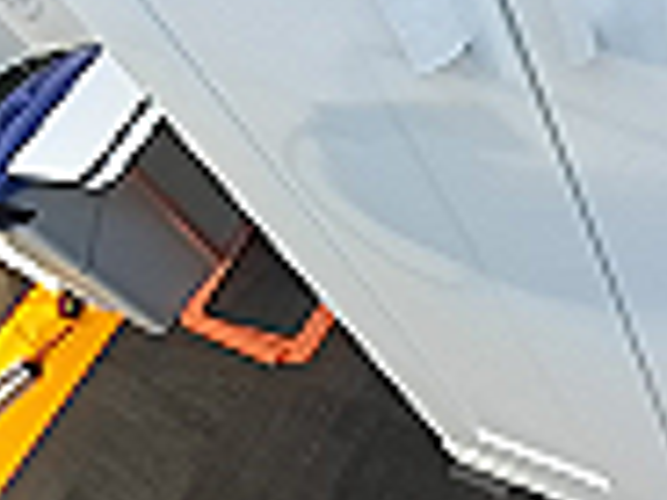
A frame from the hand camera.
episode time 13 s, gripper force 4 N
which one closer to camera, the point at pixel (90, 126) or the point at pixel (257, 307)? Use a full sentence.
Measured from the camera, the closer of the point at pixel (90, 126) and the point at pixel (257, 307) is the point at pixel (90, 126).
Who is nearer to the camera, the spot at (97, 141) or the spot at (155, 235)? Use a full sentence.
From the camera's viewpoint, the closer of the spot at (97, 141) and the spot at (155, 235) is the spot at (97, 141).
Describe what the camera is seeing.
A blurry, tilted view of a large pale grey surface on the right, with a dark brownish area, an orange-red angular outline, and blue, white and yellow objects on the left.
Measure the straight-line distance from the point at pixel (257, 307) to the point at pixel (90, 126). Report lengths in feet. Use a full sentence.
Measured in 3D, the distance from the point at pixel (257, 307) to the point at pixel (90, 126) is 1.9 ft.
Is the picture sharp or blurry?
blurry
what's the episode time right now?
13 s
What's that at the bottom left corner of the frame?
a yellow-orange object, can't tell exactly what
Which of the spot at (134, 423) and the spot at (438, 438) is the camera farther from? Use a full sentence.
Checking the spot at (134, 423) against the spot at (438, 438), the farther from the camera turns out to be the spot at (134, 423).
